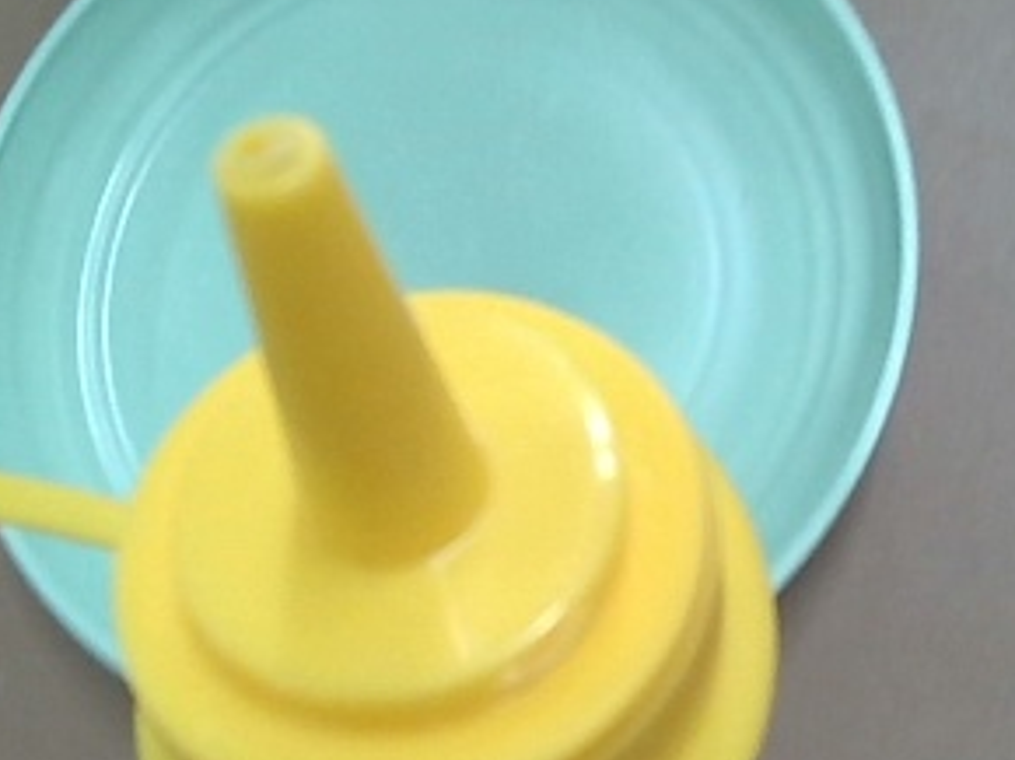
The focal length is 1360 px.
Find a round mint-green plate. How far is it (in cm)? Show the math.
Pixel: (596, 92)
Edges: (2, 112), (914, 231)
Size in pixels = √((914 - 2)² + (231 - 112)²) = 920 px
Actual size ≈ 19.5 cm
Depth = focal length × actual size / size in pixels = 1360 × 19.5 / 920 = 28.8 cm
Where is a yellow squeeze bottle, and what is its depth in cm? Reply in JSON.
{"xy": [449, 590], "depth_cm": 9.3}
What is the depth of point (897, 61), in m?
0.300
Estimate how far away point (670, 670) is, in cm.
9.8
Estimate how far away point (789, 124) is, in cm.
28.4
